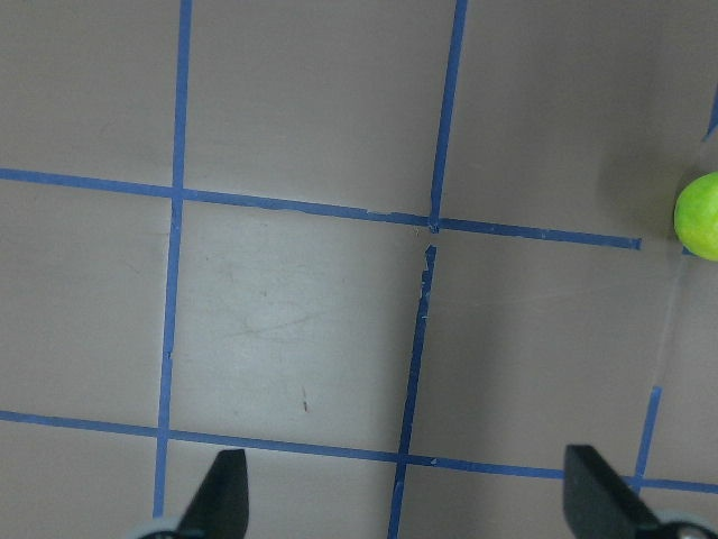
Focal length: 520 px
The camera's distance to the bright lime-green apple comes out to 43.9 cm.
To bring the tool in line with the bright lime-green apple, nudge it right.
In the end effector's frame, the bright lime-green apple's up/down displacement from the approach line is 8.2 cm up.
